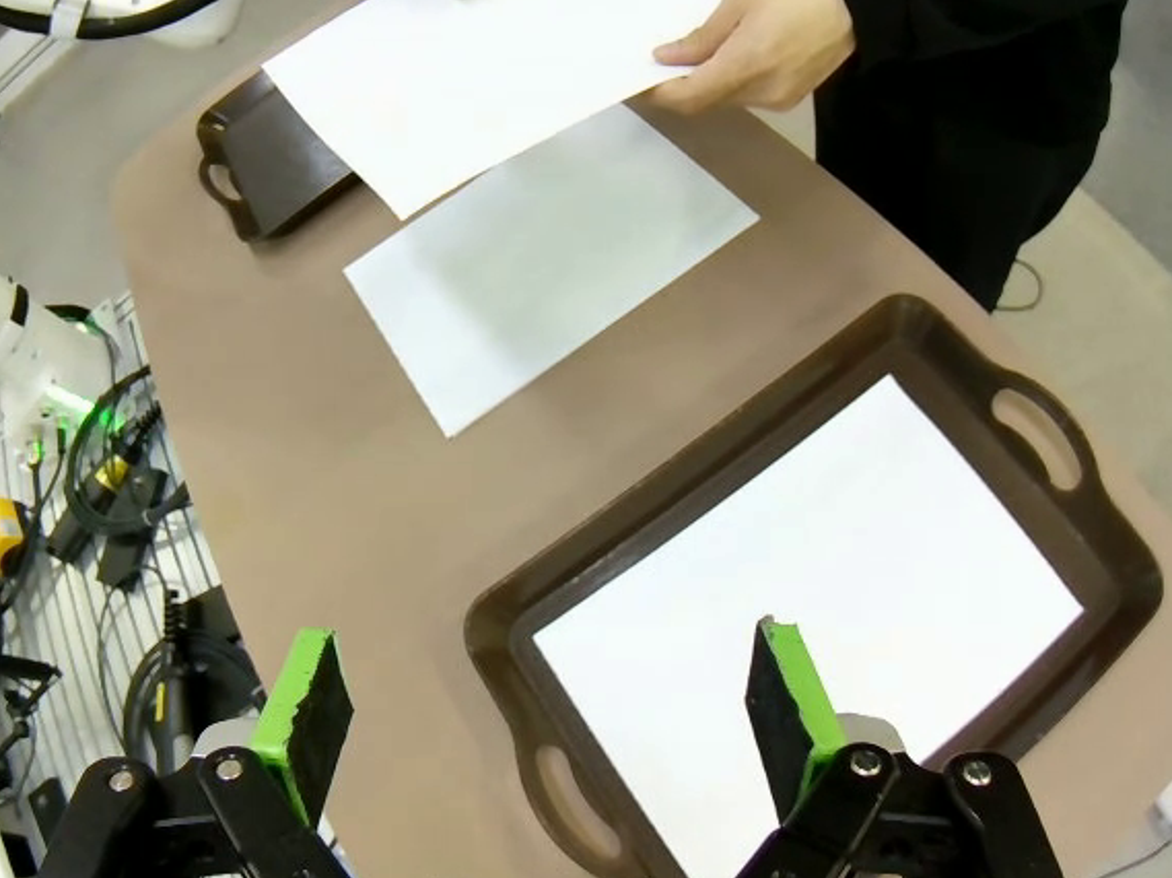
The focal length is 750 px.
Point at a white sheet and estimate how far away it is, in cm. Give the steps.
Pixel: (501, 281)
Endpoints: (395, 354), (684, 155)
Size in pixels = √((684 - 395)² + (354 - 155)²) = 351 px
True size ≈ 29.5 cm
Depth = focal length · true size / size in pixels = 750 · 29.5 / 351 = 63.0 cm
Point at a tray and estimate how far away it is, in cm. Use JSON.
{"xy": [1055, 493], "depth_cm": 40.7}
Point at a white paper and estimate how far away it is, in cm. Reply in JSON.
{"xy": [872, 541], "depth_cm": 43.7}
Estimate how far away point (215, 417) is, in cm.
63.3
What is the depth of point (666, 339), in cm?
54.1
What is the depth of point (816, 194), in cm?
55.5
